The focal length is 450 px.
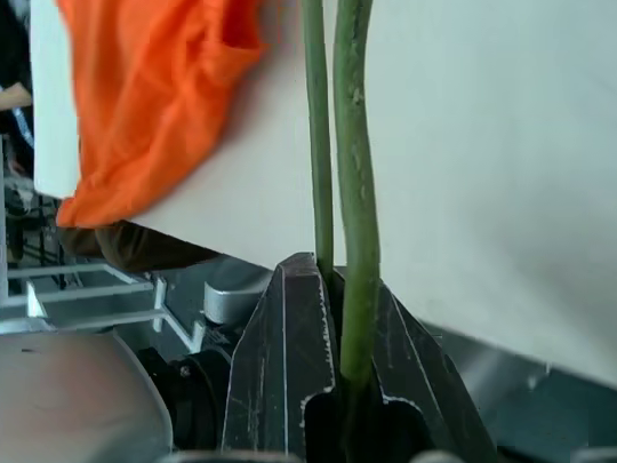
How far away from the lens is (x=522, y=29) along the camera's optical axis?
12.5 cm

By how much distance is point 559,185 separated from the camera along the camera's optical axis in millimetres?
119

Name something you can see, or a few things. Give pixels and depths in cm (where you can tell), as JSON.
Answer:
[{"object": "wire", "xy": [355, 142]}, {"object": "shorts", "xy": [147, 73], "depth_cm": 26.5}]

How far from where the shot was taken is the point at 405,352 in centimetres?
6.4

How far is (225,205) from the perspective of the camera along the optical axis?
0.247 metres

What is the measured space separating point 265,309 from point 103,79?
1.133 feet

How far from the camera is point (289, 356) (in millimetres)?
61

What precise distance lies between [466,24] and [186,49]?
147 millimetres

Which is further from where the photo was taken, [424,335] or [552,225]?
[552,225]

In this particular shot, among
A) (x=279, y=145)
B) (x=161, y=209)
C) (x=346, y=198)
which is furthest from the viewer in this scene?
(x=161, y=209)

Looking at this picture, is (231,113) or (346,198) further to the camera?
(231,113)

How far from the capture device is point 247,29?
0.202 meters

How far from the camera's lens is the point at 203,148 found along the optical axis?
0.250 m

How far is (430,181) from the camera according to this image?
14.7 cm

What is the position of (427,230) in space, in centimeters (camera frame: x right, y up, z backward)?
(3.9, 0.0, -14.8)

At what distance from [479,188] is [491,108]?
23 mm

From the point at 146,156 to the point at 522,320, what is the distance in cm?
23.8

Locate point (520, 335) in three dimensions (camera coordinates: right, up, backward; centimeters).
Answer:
(6.0, -2.9, -12.8)
